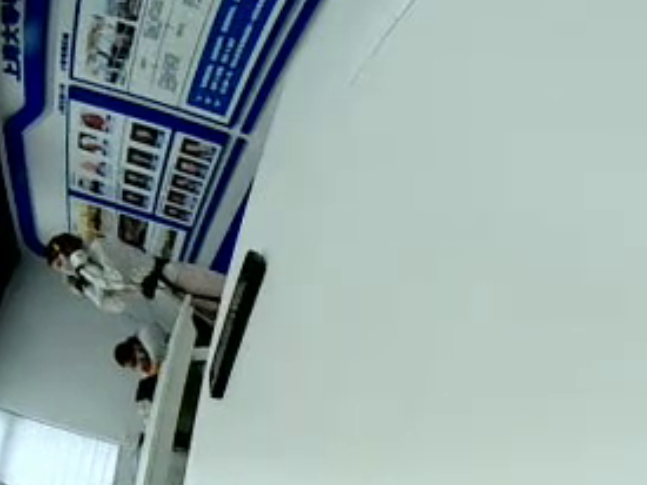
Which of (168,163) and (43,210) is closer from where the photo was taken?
(168,163)

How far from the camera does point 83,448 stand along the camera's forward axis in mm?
3470

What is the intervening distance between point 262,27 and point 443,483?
2.416 m

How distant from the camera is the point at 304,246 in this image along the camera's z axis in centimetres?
37.8

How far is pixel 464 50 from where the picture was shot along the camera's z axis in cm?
22.5

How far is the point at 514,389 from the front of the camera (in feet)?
0.371

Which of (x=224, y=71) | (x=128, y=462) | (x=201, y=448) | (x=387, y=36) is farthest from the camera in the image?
(x=128, y=462)

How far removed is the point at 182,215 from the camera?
11.280ft

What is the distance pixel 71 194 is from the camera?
3352 mm

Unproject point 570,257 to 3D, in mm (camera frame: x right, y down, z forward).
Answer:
(60, 2, 112)

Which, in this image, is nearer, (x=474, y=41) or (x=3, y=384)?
(x=474, y=41)

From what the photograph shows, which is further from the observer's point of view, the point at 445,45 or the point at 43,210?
the point at 43,210

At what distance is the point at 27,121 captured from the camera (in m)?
2.799

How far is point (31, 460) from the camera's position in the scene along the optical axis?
3.275 metres

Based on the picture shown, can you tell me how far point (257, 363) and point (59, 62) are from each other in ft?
9.028

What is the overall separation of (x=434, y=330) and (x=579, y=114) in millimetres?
84

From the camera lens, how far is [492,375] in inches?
4.85

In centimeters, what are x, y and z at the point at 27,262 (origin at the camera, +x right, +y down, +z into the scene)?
(-280.3, 5.7, 413.0)

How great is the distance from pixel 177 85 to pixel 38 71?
90.1 cm

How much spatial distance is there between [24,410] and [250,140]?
2901 millimetres

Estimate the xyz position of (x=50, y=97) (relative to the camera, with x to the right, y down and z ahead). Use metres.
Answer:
(-1.656, -0.952, 2.642)

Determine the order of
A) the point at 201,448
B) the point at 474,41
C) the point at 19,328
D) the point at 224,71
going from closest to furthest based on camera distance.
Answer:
the point at 474,41 < the point at 201,448 < the point at 224,71 < the point at 19,328

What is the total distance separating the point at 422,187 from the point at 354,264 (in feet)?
0.210
